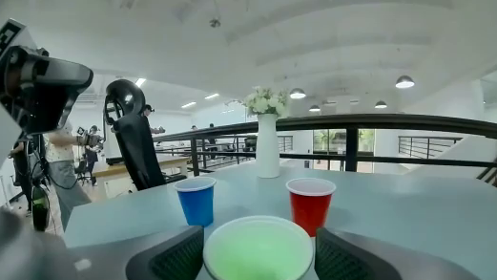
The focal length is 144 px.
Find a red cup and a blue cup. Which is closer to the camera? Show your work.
Red cup: pixel (309, 204), depth ≈ 18.8 cm
Blue cup: pixel (195, 202), depth ≈ 21.2 cm
Comparison: 18.8 < 21.2
Closer to the camera: red cup
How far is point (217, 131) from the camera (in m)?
1.169
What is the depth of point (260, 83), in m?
4.714
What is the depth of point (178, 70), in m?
2.503
